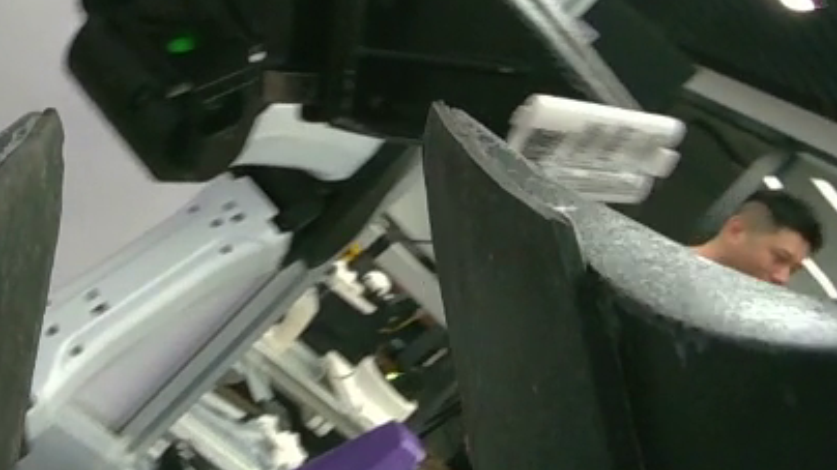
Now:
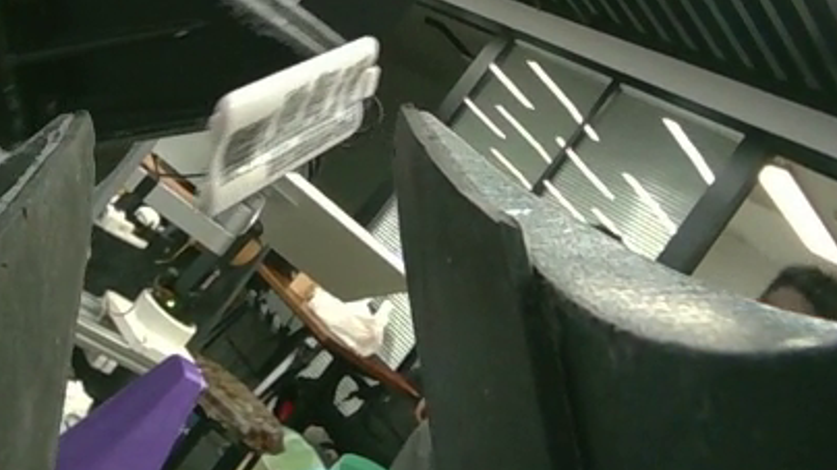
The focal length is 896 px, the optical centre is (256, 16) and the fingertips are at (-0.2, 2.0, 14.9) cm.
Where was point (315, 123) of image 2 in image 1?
[602, 169]
